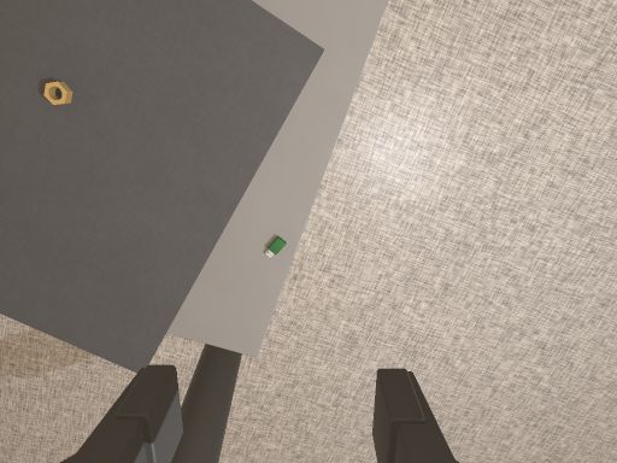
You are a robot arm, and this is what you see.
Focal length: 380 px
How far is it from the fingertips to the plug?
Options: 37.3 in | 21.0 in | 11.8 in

11.8 in

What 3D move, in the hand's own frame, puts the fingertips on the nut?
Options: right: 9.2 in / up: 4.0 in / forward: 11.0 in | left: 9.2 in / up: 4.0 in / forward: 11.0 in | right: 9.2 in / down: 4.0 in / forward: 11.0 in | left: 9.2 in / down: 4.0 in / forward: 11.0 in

left: 9.2 in / up: 4.0 in / forward: 11.0 in

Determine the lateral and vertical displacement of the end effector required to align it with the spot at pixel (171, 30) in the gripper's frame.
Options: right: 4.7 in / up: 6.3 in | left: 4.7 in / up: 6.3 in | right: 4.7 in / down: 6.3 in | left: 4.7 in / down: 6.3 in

left: 4.7 in / up: 6.3 in

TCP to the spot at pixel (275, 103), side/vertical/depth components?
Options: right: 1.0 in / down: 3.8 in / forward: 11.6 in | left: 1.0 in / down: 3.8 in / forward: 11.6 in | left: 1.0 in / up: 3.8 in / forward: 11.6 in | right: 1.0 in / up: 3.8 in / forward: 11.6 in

left: 1.0 in / up: 3.8 in / forward: 11.6 in

